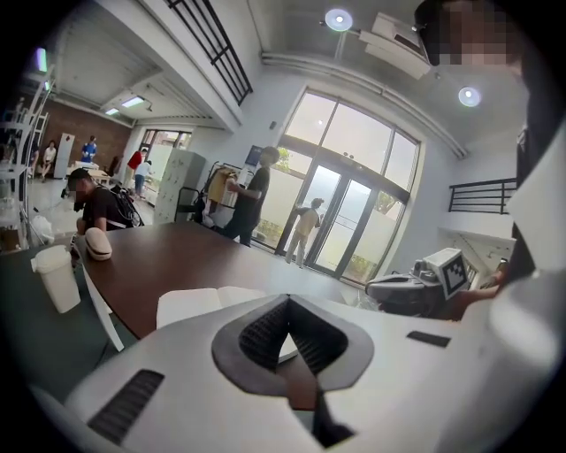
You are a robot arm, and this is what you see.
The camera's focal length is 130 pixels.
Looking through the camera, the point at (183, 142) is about 3.19 m away.
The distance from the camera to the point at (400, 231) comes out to 2.66 m.
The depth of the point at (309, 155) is 2.87 m.
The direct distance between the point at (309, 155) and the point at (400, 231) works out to 2.85 m.
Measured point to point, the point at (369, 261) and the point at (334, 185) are 2.08 m apart.
